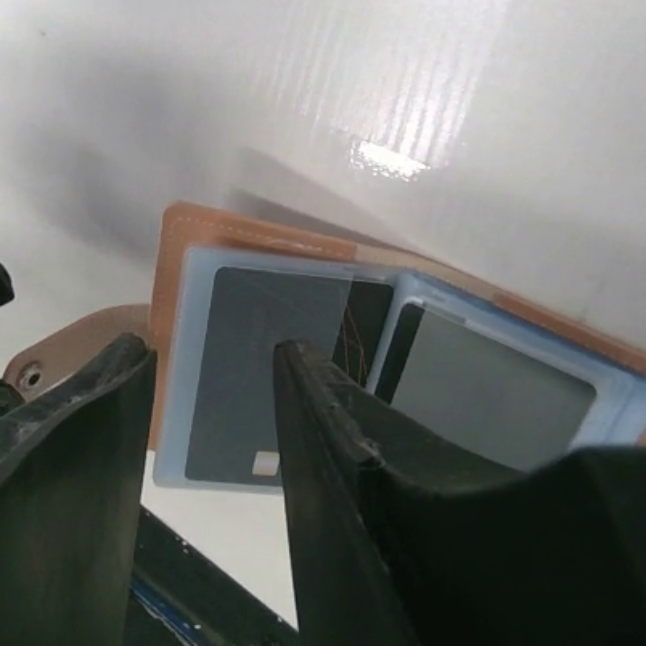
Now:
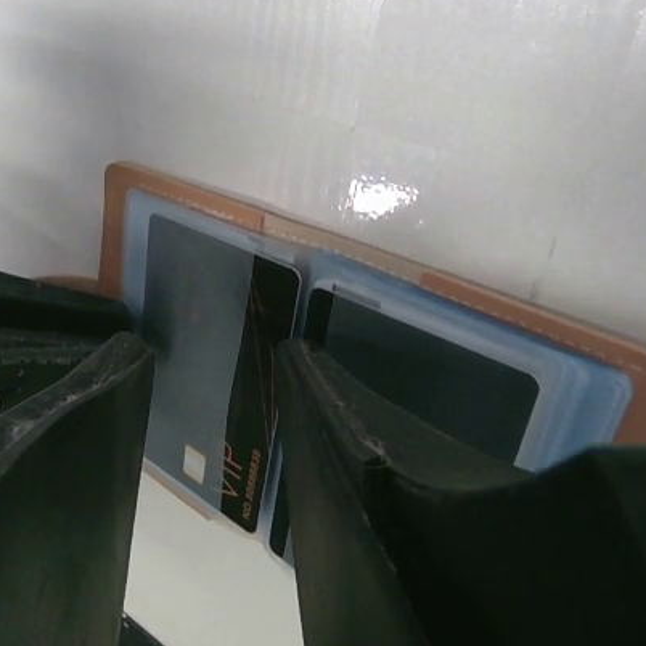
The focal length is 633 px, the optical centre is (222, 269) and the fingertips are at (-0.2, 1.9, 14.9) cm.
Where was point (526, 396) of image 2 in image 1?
[584, 401]
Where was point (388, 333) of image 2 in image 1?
[470, 345]
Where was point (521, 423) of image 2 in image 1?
[574, 420]
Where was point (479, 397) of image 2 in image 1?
[541, 397]
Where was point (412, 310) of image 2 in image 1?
[491, 326]
